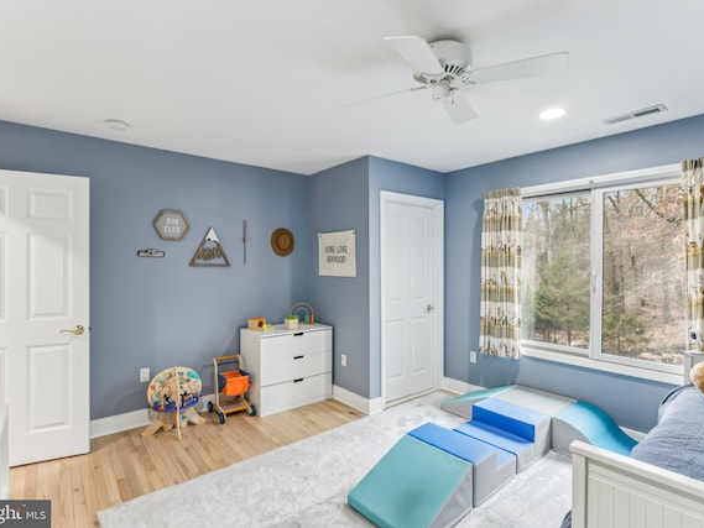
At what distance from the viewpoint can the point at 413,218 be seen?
4.07m

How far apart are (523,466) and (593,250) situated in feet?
6.05

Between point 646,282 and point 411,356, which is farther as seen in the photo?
point 411,356

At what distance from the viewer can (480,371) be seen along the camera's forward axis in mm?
3968

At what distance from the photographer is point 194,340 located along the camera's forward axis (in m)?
3.70

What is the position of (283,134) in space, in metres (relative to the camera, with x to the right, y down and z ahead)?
(-0.54, -1.04, 3.08)

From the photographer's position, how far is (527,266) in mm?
3708

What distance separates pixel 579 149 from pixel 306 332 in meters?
3.00

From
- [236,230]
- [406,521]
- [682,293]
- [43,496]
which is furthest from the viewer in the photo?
[236,230]

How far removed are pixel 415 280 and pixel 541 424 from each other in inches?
70.3

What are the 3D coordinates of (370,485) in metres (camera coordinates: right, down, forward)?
(0.11, 1.31, 2.26)

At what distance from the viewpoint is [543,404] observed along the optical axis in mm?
3125

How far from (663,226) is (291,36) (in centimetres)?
300

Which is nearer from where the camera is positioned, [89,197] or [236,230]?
[89,197]

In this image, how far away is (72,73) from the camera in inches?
84.5

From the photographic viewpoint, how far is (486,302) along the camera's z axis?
148 inches

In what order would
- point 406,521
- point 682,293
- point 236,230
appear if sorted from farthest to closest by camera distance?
1. point 236,230
2. point 682,293
3. point 406,521

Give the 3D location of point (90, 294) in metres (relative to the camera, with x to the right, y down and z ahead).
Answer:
(-2.13, 0.25, 3.19)

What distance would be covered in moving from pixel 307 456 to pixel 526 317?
7.83ft

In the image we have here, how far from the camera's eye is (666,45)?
179cm

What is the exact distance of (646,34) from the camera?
5.59 ft

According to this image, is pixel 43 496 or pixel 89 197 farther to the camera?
pixel 89 197

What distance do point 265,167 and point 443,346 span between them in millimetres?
2795
